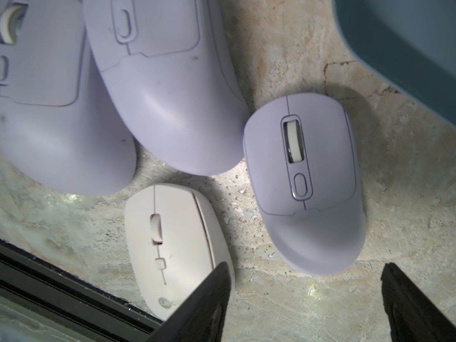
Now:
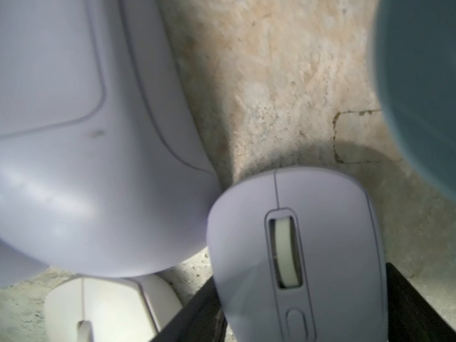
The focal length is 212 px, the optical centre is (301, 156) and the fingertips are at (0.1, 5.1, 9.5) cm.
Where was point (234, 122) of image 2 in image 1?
[260, 72]
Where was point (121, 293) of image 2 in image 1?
[181, 194]
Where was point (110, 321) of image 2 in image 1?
[172, 215]
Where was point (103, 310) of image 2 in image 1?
[167, 207]
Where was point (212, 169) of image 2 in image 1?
[246, 104]
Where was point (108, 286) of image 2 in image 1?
[172, 190]
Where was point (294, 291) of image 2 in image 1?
[299, 163]
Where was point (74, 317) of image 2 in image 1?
[148, 213]
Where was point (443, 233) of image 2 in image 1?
[404, 152]
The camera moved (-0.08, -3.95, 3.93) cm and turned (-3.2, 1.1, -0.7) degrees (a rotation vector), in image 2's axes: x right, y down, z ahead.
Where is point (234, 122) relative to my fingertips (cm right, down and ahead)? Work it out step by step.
In image 1: (260, 72)
Lens distortion: small, but non-square pixels can throw off triangulation
Depth: about 7.8 cm
Right of the camera = (x - centre x) * depth / focal length = (234 - 301) * 7.8 / 212 = -2.5 cm
Down from the camera = (y - centre y) * depth / focal length = (122 - 156) * 7.8 / 212 = -1.3 cm
Offset = (right, down, depth) - fingertips = (-2.5, -1.3, 7.8) - (0.1, 5.1, 9.5) = (-2.6, -6.4, -1.7) cm
Between the fingers? no
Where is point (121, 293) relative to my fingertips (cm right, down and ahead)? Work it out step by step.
In image 1: (181, 194)
Lens distortion: small
Corrected for the turn = (181, 194) rotated by (3.2, -1.1, 0.7) degrees = (176, 181)
Disparity in y = 181 - 293 = -112 px
Pixels from centre = 181 - 156 = 25 px
Depth = (focal length * move down - pixels from centre * move ahead) / disparity = (212 * (-3.95) - 25 * 3.93) / (-112) = (-837.4 - 98.25) / (-112) = -935.65 / (-112) = 8.4 cm
Right of the camera: about -7.1 cm
Down from the camera: about 5.1 cm
Offset = (right, down, depth) - fingertips = (-7.1, 5.1, 8.4) - (0.1, 5.1, 9.5) = (-7.2, 0.0, -1.1) cm
Between the fingers? no
